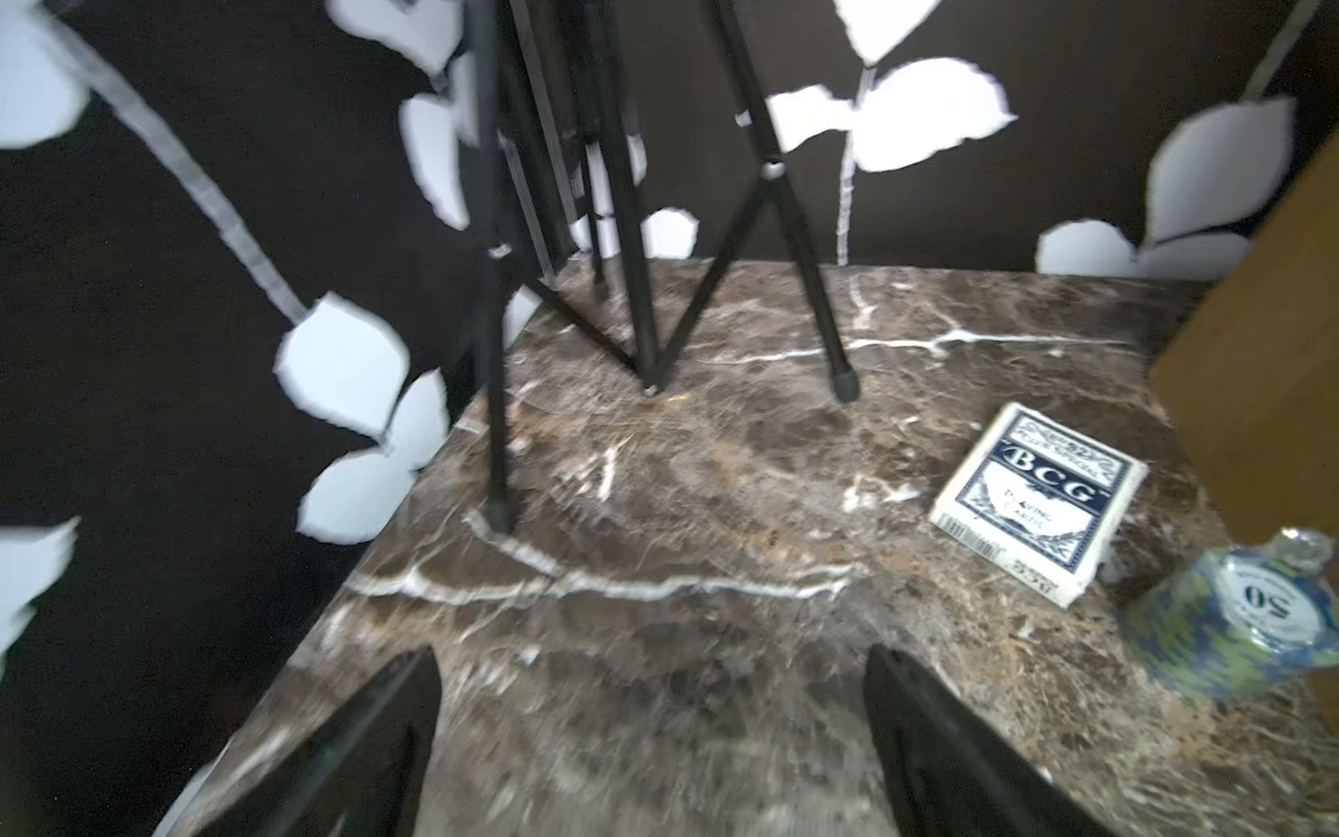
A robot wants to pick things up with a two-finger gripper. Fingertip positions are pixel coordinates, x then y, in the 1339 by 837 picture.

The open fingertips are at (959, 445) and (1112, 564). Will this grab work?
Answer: Yes

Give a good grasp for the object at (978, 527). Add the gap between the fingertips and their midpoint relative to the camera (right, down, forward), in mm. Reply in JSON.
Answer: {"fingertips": [[946, 454], [1129, 555]], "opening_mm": 87, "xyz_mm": [199, 47, 252]}

